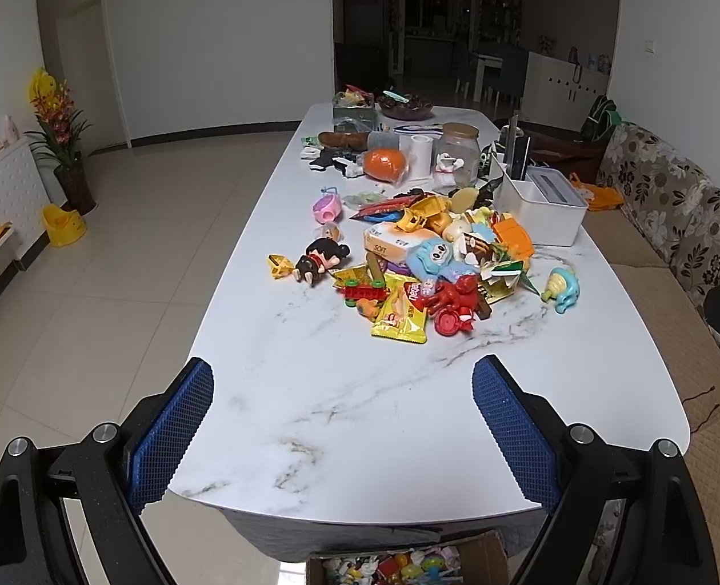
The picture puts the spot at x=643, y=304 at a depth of 103.3 centimeters.
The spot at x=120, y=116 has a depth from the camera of 281.2 centimeters.
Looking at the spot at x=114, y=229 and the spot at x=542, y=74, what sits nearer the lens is the spot at x=114, y=229.
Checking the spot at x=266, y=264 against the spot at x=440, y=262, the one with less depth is the spot at x=440, y=262.
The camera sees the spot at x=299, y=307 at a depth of 54.4 centimeters.
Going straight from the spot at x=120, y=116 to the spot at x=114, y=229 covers 195.9 centimeters.
